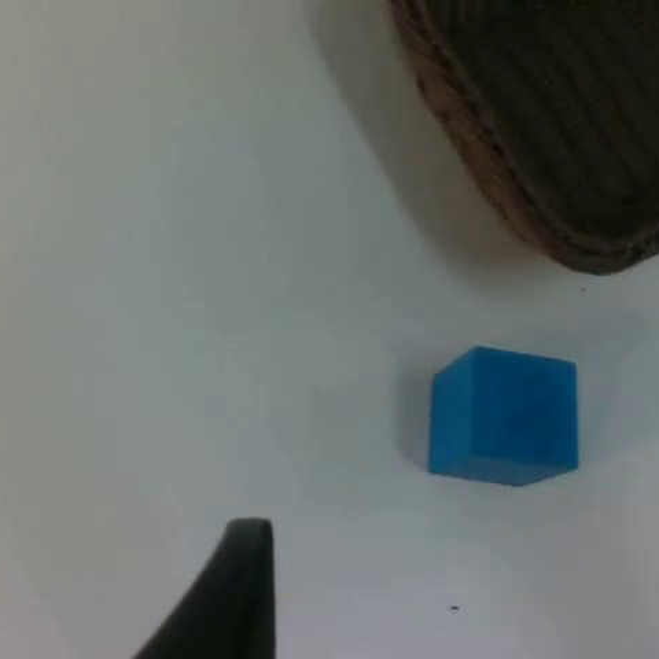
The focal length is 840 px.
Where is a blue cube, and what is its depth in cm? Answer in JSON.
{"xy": [504, 426], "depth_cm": 35.9}
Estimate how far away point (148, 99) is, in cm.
42.8
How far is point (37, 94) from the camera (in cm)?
41.5
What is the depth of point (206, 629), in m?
0.08
